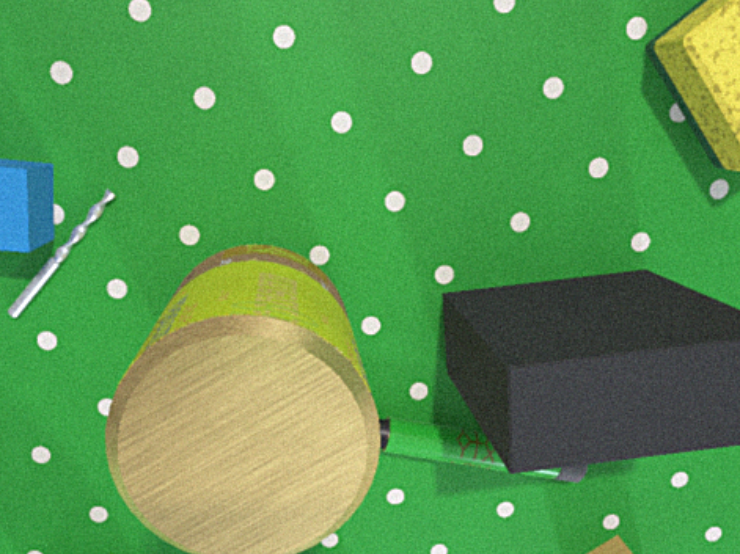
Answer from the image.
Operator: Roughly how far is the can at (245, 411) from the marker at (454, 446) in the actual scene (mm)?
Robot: They're about 138 millimeters apart.
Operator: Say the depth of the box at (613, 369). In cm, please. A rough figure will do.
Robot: Estimated at 21 centimeters.
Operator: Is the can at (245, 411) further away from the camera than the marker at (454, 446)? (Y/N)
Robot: N
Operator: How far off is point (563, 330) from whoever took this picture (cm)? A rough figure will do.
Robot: It's roughly 23 centimeters from the lens.
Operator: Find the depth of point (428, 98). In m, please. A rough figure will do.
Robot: Somewhere near 0.28 meters.
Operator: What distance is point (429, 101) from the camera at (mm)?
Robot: I'd estimate 276 millimeters.
